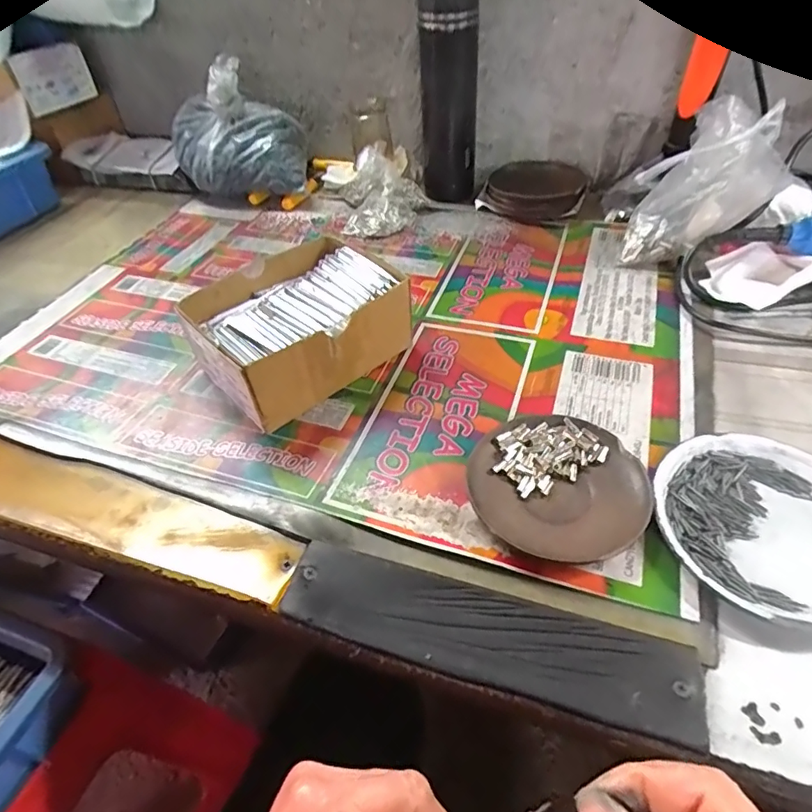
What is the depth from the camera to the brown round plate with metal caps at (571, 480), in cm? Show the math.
Opposite edges: (468, 491), (652, 491)
Real span parallel to the image plane ≈ 12.4 cm
Span in pixels = 652 - 468 = 184 px
Focal length ≈ 520 px
Depth = focal length · real span / span in pixels = 520 · 12.4 / 184 = 35.0 cm
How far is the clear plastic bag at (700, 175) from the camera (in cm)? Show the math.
Opposite edges: (619, 262), (785, 105)
Real span parallel to the image plane ≈ 22.2 cm
Span in pixels = √((785 - 619)² + (262 - 105)²) = 228 px
Depth = focal length · real span / span in pixels = 520 · 22.2 / 228 = 50.6 cm
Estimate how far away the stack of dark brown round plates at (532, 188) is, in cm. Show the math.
Opposite edges: (479, 194), (586, 193)
Real span parallel to the image plane ≈ 13.3 cm
Span in pixels = √((586 - 479)² + (194 - 193)²) = 107 px
Depth = focal length · real span / span in pixels = 520 · 13.3 / 107 = 64.6 cm
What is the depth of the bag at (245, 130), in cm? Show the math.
Opposite edges: (233, 56), (233, 198)
Real span parallel to the image plane ≈ 18.4 cm
Span in pixels = 198 - 56 = 142 px
Depth = focal length · real span / span in pixels = 520 · 18.4 / 142 = 67.4 cm
